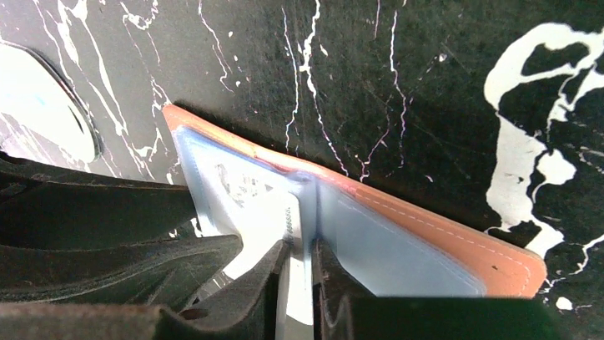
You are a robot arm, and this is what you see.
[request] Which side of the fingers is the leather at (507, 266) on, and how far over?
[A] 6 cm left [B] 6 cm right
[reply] B
